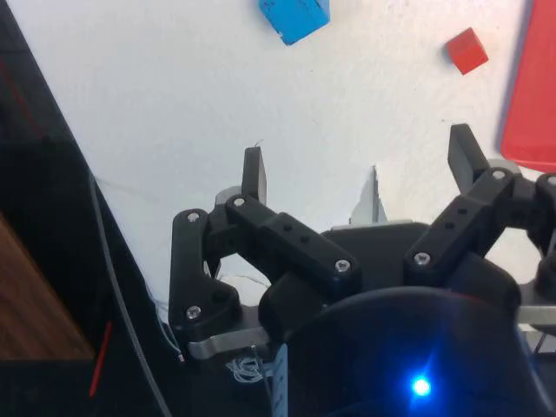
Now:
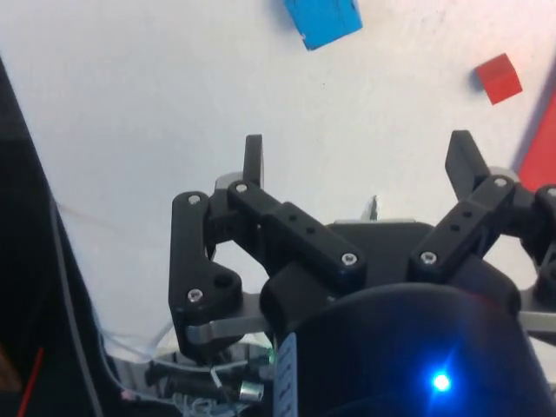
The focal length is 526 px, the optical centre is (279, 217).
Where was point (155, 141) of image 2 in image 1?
[175, 133]
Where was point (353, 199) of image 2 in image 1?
[355, 170]
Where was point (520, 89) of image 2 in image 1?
[486, 59]
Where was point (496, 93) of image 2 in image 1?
[464, 64]
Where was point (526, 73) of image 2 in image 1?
[493, 43]
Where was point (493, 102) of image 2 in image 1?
[463, 73]
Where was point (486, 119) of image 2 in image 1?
[465, 85]
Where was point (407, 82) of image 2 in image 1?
[385, 62]
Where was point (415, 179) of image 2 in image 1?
[409, 147]
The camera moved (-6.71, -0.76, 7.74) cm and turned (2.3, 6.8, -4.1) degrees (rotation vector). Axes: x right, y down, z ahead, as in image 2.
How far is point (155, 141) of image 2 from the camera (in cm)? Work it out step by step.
Match in image 1: (175, 133)
Lens distortion: small
Without the rotation = (175, 133) rotated by (-2.3, -6.8, 4.1) degrees = (115, 143)
Parallax in x = 115 - 155 = -40 px
Pixels from centre = 115 - 279 = -164 px
Depth = (focal length * move right - pixels from centre * move ahead) / parallax = (526 * (-6.71) - (-164) * 7.74) / (-40) = (-3529.46 - (-1269.36)) / (-40) = -2260.1 / (-40) = 56.5 cm
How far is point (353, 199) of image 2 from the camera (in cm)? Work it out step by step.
Match in image 1: (355, 170)
Lens distortion: small
Without the rotation = (355, 170) rotated by (-2.3, -6.8, 4.1) degrees = (294, 195)
Parallax in x = 294 - 353 = -59 px
Pixels from centre = 294 - 279 = 15 px
Depth = (focal length * move right - pixels from centre * move ahead) / parallax = (526 * (-6.71) - 15 * 7.74) / (-59) = (-3529.46 - 116.1) / (-59) = -3645.56 / (-59) = 61.8 cm
